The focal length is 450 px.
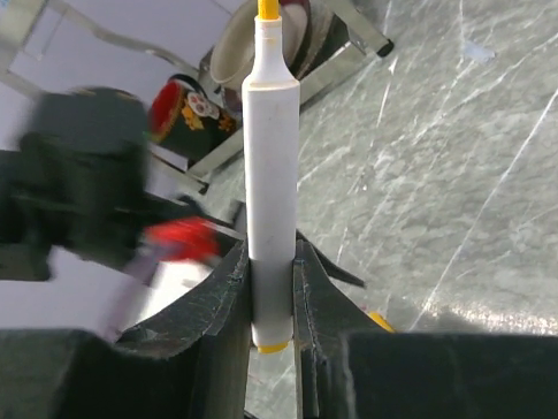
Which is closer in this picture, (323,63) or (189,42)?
(323,63)

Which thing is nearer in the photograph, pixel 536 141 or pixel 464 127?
pixel 536 141

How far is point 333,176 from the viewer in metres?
0.532

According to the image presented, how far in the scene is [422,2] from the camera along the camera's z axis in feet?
1.761

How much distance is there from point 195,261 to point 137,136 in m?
0.078

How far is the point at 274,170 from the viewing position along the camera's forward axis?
11.0 cm

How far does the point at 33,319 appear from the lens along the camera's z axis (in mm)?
784

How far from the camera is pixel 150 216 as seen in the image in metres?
0.284

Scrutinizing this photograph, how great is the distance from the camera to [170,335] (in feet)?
0.248

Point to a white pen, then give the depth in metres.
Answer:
[270,154], 0.107 metres

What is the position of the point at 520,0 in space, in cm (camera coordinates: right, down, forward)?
(23.2, -20.1, 42.0)

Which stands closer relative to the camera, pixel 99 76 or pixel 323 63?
pixel 323 63

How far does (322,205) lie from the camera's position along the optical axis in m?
0.523

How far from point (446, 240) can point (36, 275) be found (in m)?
0.308

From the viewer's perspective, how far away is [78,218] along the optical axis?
0.893ft

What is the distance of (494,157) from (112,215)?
0.303 metres

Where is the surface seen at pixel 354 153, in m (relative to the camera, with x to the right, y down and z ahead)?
(0.087, -0.064, 0.516)

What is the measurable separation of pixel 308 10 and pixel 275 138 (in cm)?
58.1
